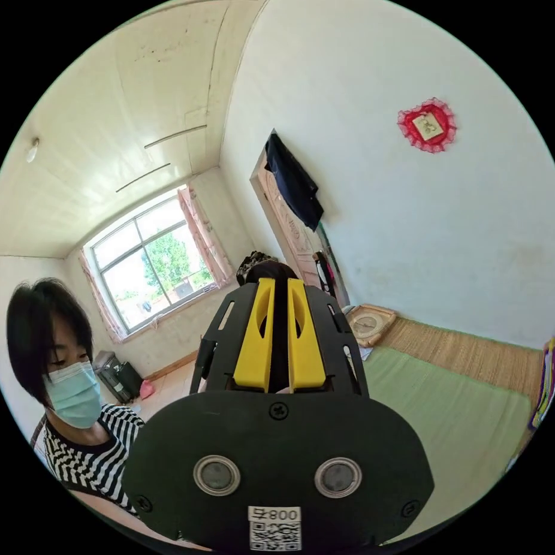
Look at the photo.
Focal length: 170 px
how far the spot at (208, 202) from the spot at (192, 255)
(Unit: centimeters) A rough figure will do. Straight line: 133 centimeters.
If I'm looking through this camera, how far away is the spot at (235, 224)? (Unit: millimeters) It's 3830 millimeters away.
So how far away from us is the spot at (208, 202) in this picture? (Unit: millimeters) It's 3568 millimeters away.
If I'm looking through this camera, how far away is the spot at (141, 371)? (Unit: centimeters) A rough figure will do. The spot at (141, 371) sits about 305 centimeters away.
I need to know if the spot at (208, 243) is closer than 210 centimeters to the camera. No
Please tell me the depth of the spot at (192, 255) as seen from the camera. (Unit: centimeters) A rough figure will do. It's 369 centimeters away.
